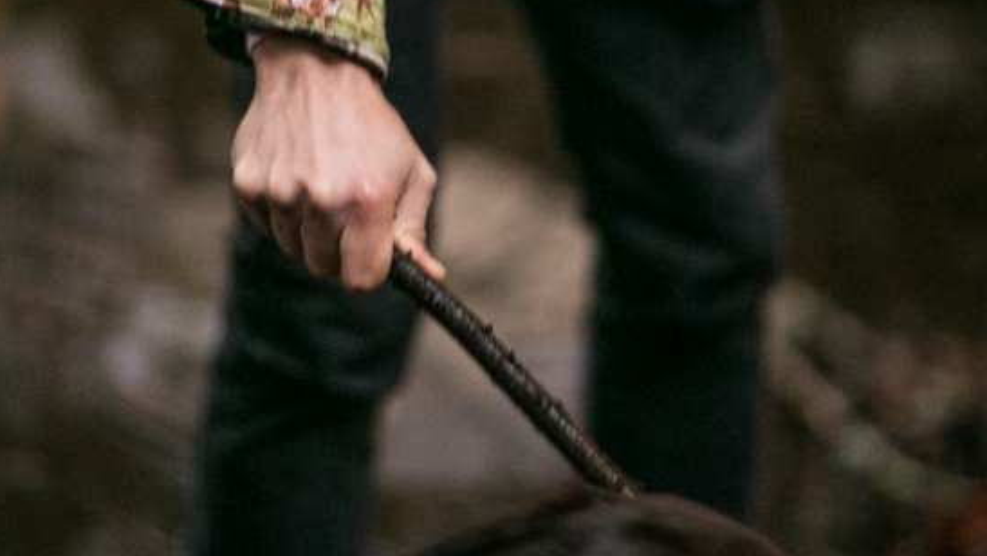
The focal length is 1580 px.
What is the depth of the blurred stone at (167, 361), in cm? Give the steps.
Edges: (176, 291), (143, 415)
Physical size ≈ 24.3 cm
Size in pixels = √((176 - 143)² + (415 - 291)²) = 128 px
Distance = focal length × physical size / size in pixels = 1580 × 24.3 / 128 = 300.0 cm
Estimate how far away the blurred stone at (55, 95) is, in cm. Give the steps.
Edges: (22, 28), (93, 150)
Physical size ≈ 34.1 cm
Size in pixels = √((93 - 22)² + (150 - 28)²) = 141 px
Distance = focal length × physical size / size in pixels = 1580 × 34.1 / 141 = 382.1 cm
